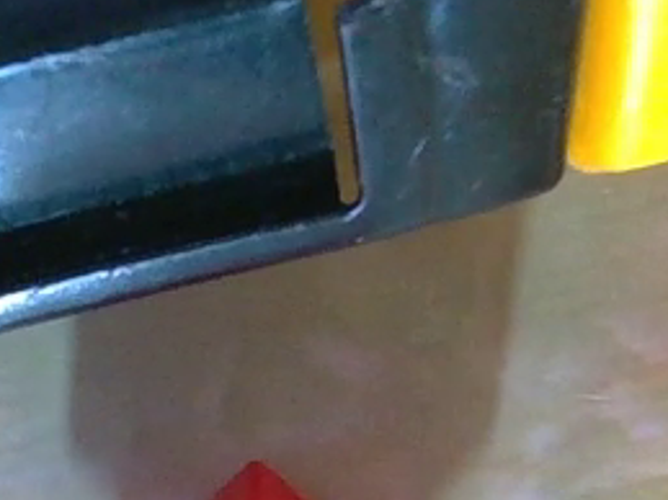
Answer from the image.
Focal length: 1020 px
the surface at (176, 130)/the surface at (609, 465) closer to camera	the surface at (176, 130)
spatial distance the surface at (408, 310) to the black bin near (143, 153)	0.048 m
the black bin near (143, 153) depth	0.064 m
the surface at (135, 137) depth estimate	0.063 m
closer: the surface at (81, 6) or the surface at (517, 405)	the surface at (81, 6)
